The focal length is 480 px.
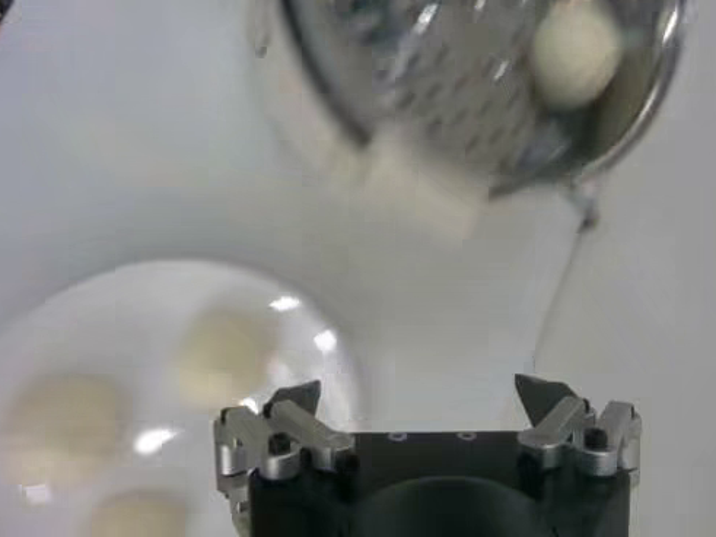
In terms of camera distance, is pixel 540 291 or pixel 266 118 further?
pixel 540 291

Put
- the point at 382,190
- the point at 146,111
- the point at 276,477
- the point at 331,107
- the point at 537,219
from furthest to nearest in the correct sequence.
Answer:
the point at 537,219, the point at 146,111, the point at 331,107, the point at 382,190, the point at 276,477

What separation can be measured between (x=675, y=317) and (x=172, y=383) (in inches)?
18.58

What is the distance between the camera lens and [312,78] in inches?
12.24

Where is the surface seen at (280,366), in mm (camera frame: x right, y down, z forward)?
(-70, 91, 448)

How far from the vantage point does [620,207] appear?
567 mm

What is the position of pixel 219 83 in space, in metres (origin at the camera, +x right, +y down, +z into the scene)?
(-0.119, -0.160, 0.430)

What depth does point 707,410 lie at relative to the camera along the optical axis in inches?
15.15

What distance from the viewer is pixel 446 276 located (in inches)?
20.54

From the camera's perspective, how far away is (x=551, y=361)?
1.816 ft

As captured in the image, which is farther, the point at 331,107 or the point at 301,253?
the point at 301,253

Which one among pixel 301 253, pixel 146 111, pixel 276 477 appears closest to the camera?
pixel 276 477

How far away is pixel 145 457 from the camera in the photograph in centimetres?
41.4

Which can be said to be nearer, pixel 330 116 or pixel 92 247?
pixel 330 116

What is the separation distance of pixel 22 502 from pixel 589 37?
1.846 feet

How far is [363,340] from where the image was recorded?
0.490 metres

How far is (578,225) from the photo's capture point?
58.8 centimetres

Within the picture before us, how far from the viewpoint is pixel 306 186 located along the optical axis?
0.462m

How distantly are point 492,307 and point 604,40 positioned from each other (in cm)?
29.2

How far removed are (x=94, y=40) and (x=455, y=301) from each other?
15.88 inches

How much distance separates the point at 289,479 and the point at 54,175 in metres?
0.351

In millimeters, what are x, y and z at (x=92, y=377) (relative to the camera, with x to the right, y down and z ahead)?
(-209, 86, 396)

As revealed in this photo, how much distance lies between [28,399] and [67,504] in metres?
0.093
